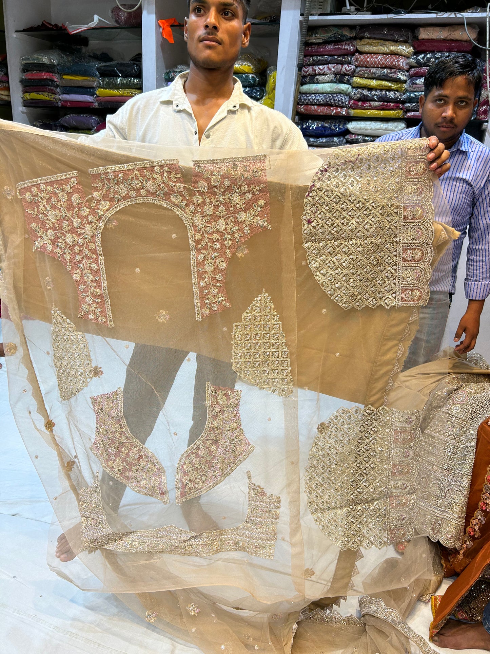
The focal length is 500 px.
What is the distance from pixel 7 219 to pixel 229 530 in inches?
37.9

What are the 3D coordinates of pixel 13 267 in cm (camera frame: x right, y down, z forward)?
(-57, -15, 123)

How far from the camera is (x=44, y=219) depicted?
118 cm

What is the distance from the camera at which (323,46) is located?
2820 millimetres

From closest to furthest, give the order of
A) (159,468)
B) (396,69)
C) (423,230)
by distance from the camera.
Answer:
(423,230) < (159,468) < (396,69)

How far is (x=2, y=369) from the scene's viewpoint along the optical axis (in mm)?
2881

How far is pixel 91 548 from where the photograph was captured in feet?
4.32

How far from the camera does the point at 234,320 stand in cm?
120

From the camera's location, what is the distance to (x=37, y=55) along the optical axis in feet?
10.7

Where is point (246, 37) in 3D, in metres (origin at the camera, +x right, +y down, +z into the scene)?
(0.00, -0.87, 1.49)

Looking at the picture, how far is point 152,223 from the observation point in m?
1.17

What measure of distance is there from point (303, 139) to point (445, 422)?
2.98 feet

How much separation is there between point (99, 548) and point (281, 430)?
589 millimetres

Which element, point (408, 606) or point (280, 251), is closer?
point (280, 251)

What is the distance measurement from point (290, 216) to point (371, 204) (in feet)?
0.59

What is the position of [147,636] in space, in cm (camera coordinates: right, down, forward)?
(-26, 84, 134)

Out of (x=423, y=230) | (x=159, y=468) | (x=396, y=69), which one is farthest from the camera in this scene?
(x=396, y=69)

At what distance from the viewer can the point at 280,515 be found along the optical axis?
1.28 m

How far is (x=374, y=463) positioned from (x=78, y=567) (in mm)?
904

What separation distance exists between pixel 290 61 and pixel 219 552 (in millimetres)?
2628

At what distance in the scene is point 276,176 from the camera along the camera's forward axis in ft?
3.66

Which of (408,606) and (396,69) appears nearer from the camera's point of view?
(408,606)
